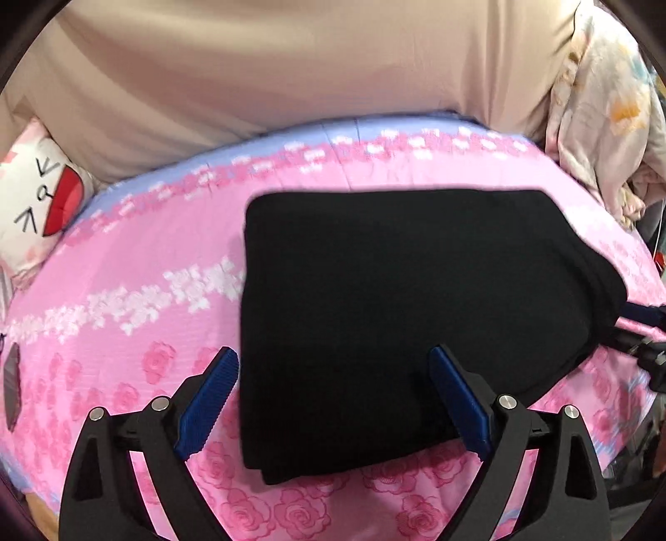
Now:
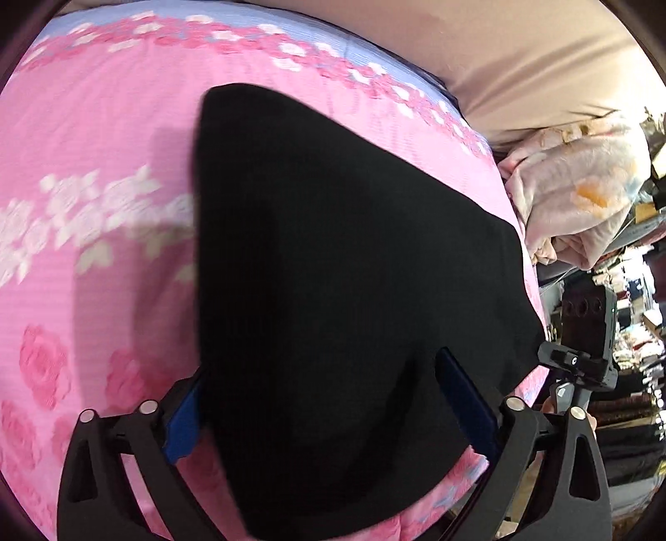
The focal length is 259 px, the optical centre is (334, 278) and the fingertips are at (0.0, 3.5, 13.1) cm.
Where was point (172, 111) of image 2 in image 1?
[236, 225]
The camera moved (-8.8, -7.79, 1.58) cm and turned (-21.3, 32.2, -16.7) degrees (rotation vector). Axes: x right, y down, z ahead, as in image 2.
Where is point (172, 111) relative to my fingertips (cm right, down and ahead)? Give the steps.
Same point in image 1: (236, 225)
Lens distortion: too large to triangulate
Depth ≈ 13.2 cm
Right of the camera ≈ -12.0 cm
Down from the camera ≈ -12.3 cm
From the fingertips = (right, down, depth) - fingertips = (-12.0, -12.3, 13.2) - (0.0, 3.5, 13.1) = (-12.0, -15.8, 0.1) cm
Between the fingers? no
